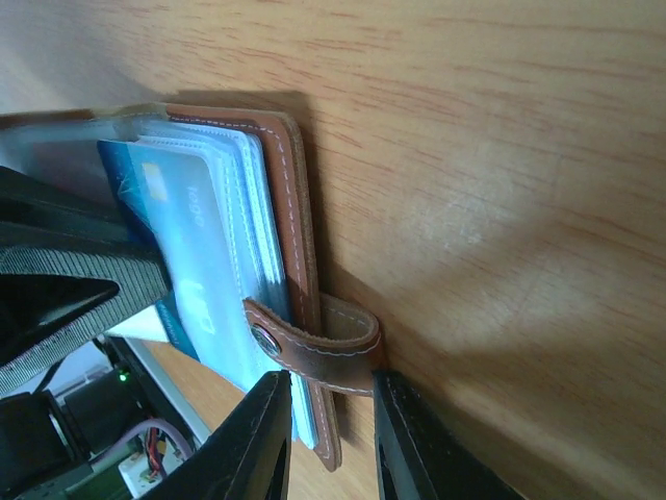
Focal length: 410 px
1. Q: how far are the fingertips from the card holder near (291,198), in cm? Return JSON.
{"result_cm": 4.6}
